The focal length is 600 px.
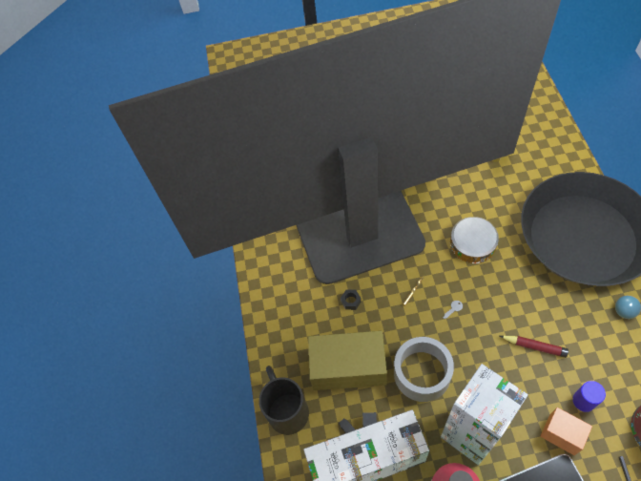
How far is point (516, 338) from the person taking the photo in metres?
1.010

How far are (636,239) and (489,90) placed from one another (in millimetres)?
431

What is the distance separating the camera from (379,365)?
3.135ft

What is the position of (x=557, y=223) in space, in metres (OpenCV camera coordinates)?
(0.448, -0.031, 1.125)

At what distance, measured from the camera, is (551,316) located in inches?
40.90

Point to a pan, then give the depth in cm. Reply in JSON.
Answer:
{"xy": [601, 230], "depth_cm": 111.0}

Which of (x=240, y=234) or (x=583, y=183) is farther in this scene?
(x=583, y=183)

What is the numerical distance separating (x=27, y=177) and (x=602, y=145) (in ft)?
6.835

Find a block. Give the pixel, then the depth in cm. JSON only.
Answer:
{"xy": [566, 431], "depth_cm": 89.8}

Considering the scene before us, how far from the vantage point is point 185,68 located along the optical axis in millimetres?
2453

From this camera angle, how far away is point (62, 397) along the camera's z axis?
1.794 m

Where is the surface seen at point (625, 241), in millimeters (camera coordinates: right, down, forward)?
(560, 3, 1094)

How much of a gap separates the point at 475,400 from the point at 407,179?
41.8cm

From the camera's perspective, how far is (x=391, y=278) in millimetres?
1103

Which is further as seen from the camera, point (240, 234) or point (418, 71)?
point (240, 234)

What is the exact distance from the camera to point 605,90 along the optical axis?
2.206 meters

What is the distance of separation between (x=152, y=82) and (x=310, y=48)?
1.862m

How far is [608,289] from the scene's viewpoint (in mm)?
1054

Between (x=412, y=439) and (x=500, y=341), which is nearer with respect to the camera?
(x=412, y=439)

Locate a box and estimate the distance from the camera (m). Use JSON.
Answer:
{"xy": [369, 451], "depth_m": 0.862}
